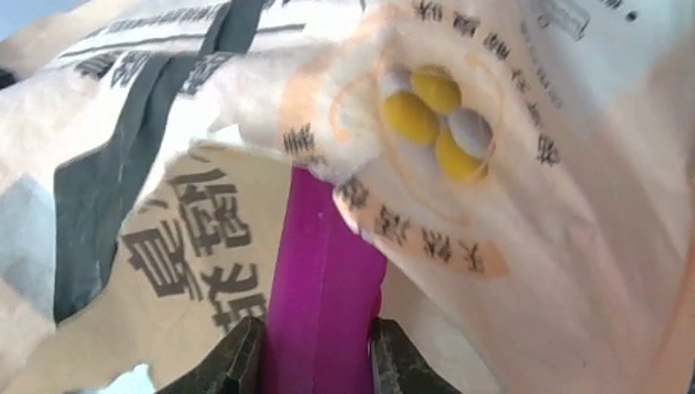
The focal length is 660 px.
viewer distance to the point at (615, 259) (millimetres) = 128
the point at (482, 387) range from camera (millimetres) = 119
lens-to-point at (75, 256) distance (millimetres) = 122
